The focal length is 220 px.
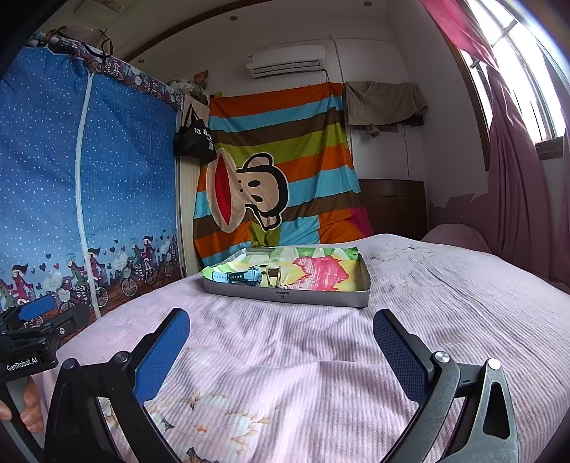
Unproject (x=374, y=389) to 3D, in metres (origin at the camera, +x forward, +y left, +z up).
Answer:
(0.179, -0.098, -0.148)

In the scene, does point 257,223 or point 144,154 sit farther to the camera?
point 257,223

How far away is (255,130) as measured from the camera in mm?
1689

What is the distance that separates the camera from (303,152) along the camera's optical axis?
168.4cm

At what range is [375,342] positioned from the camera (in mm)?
251

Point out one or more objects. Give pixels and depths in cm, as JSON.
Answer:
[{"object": "blue watch", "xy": [238, 276], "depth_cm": 43.4}]

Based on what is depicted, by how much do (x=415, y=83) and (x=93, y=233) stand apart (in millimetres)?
2610

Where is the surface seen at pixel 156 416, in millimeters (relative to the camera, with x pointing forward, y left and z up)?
(128, 111, -150)

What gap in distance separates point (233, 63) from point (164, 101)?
1.376m

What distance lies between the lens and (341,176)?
161.0 centimetres

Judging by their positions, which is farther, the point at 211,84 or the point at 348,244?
the point at 211,84

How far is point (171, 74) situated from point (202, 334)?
10.793 ft

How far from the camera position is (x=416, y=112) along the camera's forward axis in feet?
4.495

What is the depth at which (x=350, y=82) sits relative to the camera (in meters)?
1.509

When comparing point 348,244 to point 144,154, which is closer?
point 348,244

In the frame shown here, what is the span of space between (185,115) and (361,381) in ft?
5.795

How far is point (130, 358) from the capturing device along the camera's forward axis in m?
0.061

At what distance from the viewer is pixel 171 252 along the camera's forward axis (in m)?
1.215
